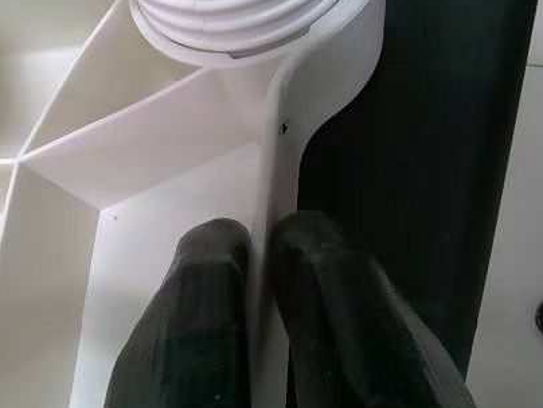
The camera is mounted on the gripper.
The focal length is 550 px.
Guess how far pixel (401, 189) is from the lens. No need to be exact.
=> 136 millimetres
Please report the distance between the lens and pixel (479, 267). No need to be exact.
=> 136 millimetres
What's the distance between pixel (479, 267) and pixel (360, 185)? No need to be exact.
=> 34 millimetres
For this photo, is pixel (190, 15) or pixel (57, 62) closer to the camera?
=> Pixel (190, 15)
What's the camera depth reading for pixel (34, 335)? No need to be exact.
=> 133 millimetres
